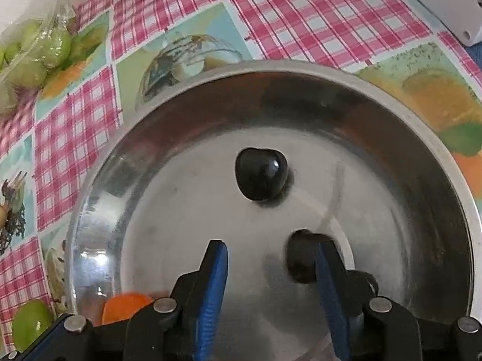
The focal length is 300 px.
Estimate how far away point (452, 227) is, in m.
0.12
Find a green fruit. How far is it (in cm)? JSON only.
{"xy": [31, 320], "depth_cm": 16.2}
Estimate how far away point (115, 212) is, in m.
0.18
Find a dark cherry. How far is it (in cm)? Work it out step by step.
Location: (260, 169)
Edges: (235, 174), (288, 174)
Span in the image = 288 - 235 = 53 px
Physical span: about 2.9 cm
Depth = focal length * physical span / span in the image = 300 * 2.9 / 53 = 16.4 cm
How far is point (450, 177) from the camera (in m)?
0.12
